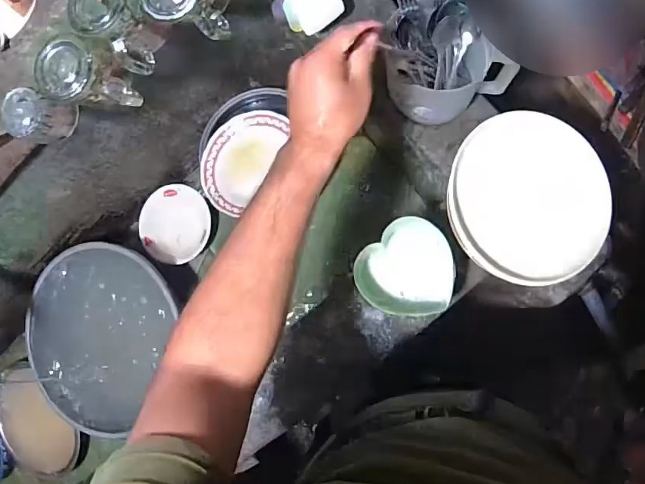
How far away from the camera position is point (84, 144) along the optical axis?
2.233 feet

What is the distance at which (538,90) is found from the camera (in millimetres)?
1282

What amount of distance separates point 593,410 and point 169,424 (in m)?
1.592

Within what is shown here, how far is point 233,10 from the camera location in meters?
0.684

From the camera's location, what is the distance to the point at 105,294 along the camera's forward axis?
85.0cm

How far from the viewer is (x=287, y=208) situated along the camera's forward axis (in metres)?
0.405

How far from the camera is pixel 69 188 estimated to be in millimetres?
746

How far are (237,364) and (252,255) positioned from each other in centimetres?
9.1

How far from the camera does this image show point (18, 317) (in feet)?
3.032

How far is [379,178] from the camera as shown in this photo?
93.9 centimetres

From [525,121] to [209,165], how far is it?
0.556 metres

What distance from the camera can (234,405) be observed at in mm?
359

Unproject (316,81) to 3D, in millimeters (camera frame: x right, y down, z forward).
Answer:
(-6, -142, 404)

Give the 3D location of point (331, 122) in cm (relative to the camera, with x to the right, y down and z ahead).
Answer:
(0.8, -10.5, 40.9)

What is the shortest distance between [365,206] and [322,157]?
1.768 ft

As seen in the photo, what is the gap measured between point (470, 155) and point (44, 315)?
854 millimetres

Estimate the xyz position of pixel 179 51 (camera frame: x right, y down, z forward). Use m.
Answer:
(-0.226, -0.290, 0.667)
